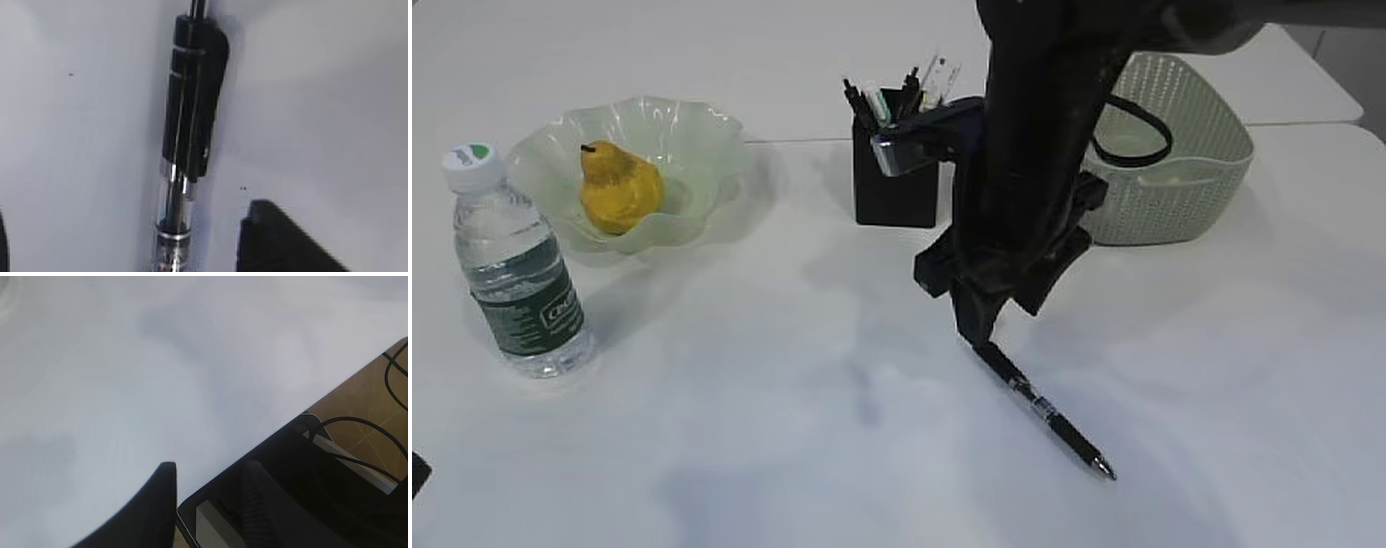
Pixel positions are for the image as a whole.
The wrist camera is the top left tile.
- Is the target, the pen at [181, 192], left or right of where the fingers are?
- My answer: right.
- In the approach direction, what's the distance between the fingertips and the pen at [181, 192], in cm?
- Around 5.7 centimetres forward.
